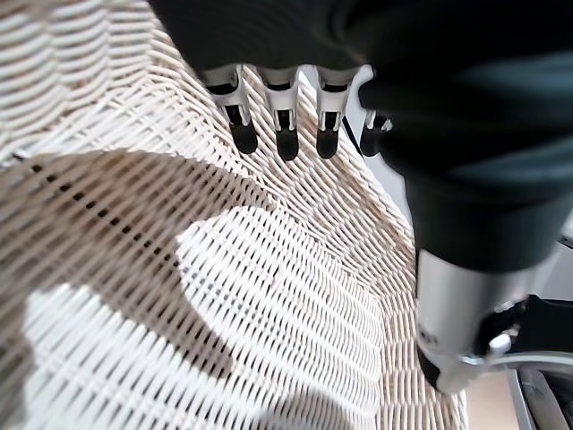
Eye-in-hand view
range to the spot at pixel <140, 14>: 13.7 cm
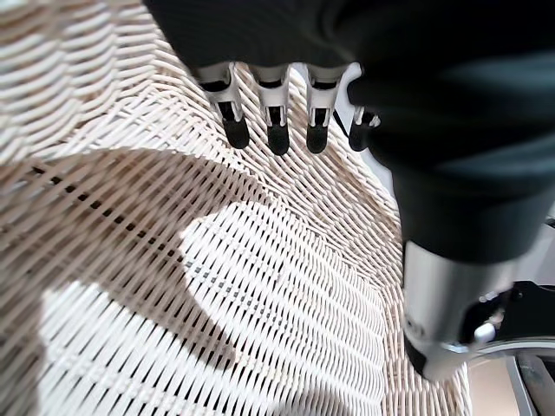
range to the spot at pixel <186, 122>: 18.1 cm
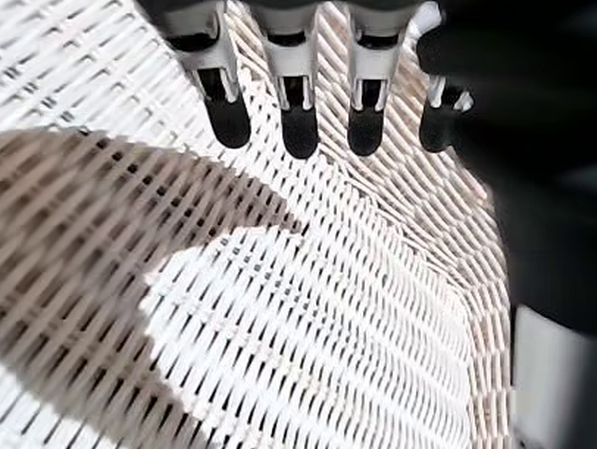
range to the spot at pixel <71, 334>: 12.3 cm
